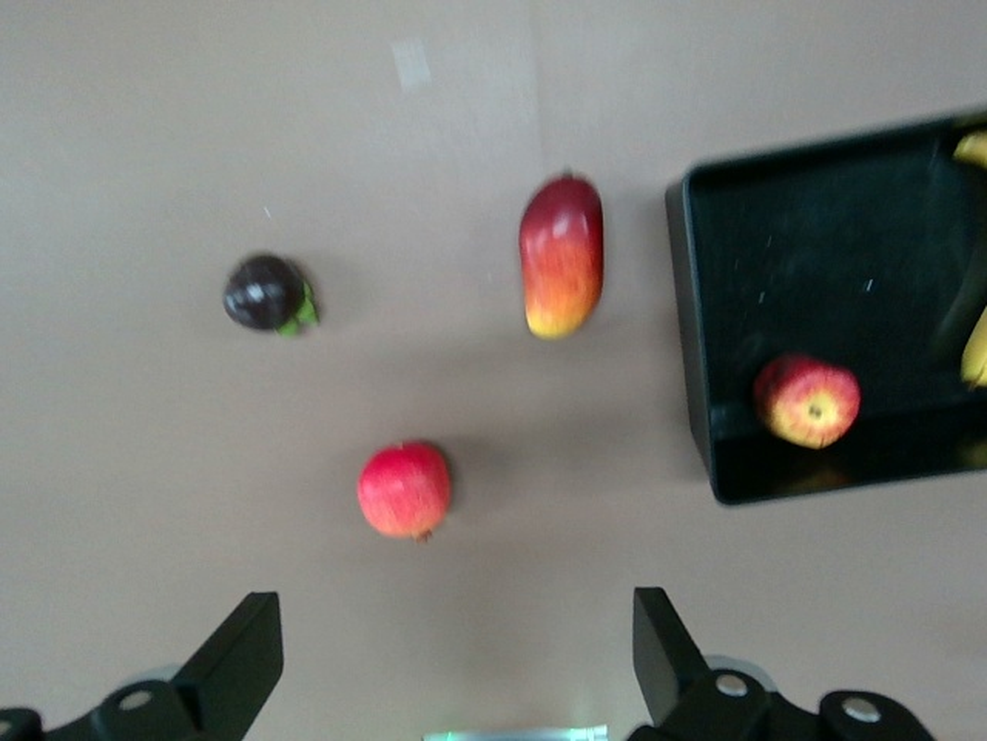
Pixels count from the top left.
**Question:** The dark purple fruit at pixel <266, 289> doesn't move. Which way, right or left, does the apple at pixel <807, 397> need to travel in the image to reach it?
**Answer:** left

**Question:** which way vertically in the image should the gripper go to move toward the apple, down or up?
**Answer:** up

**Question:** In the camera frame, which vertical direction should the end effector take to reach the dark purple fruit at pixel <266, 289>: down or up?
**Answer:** up

